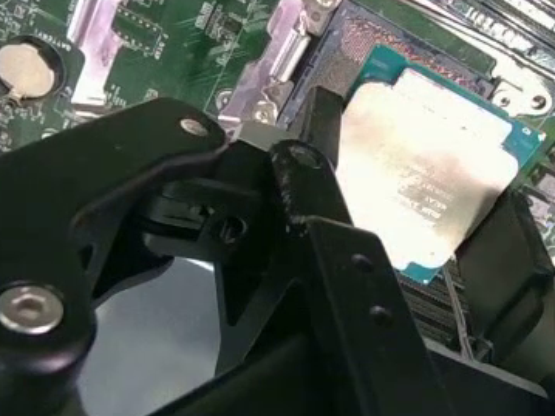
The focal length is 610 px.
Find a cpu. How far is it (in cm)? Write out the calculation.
Pixel: (424, 183)
Edge pixels: (340, 121), (485, 213)
Size in the image = sqrt((485 - 340)^2 + (213 - 121)^2) = 172 px
Physical size: about 4.2 cm
Distance from the camera = focal length * physical size / size in the image = 610 * 4.2 / 172 = 14.9 cm
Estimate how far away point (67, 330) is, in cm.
6.0
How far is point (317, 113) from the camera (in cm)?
13.3
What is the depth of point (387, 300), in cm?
8.2
